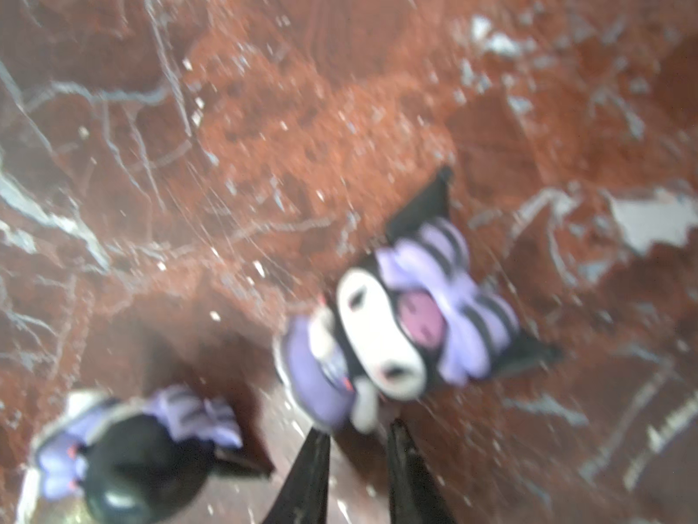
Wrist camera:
Question: I want to know how far the point at (x=333, y=28) is from the camera.
Answer: approx. 4.0 inches

Question: What's the z-distance of the point at (x=381, y=212) from the camera?
Answer: approx. 3.8 inches

Question: What distance is the point at (x=644, y=140) from the camera at?
Answer: approx. 3.1 inches

Question: depth of the point at (x=235, y=335)
Answer: approx. 4.4 inches

Question: Can you tell how far the point at (x=547, y=294) is from the camera?
Answer: approx. 3.3 inches

Question: Tell me the distance from the viewpoint to the point at (x=520, y=293).
Answer: approx. 3.4 inches

Question: i need the depth for the point at (x=566, y=400)
Answer: approx. 3.3 inches

